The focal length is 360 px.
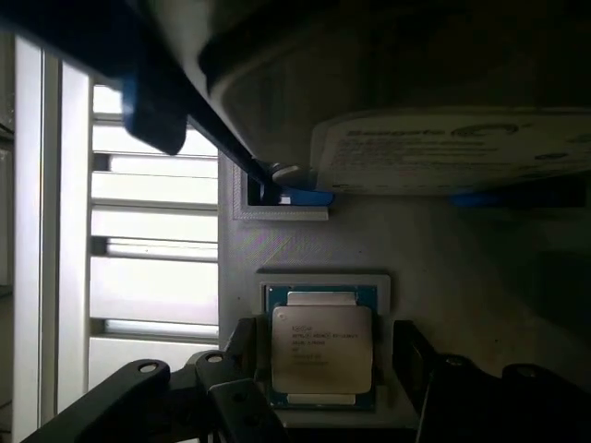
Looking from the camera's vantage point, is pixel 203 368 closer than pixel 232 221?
Yes

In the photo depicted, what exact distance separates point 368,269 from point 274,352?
0.05 meters

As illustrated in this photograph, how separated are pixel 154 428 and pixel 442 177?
0.10 m

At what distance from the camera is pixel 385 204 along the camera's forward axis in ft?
0.53

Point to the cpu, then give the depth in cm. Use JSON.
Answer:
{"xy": [321, 350], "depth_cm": 15.0}

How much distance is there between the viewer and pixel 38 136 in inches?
6.69

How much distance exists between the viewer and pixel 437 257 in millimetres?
161

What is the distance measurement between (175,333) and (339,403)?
0.08m

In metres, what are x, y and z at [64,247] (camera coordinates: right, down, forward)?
(-0.112, 0.011, 0.175)

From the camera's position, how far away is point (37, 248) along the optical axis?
0.567 ft

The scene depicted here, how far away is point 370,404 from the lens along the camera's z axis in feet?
0.51

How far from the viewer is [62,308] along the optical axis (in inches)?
6.95

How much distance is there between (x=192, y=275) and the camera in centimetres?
17.3

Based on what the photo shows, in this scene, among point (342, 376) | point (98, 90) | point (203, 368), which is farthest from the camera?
point (98, 90)

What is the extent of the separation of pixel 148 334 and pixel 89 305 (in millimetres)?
32

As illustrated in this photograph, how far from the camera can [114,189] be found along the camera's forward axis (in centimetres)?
17.3

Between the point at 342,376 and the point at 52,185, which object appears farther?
the point at 52,185

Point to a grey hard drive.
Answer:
(443, 137)

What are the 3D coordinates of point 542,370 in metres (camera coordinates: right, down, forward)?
(0.066, 0.039, 0.096)

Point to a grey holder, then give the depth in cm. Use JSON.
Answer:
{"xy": [305, 248], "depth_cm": 16.3}
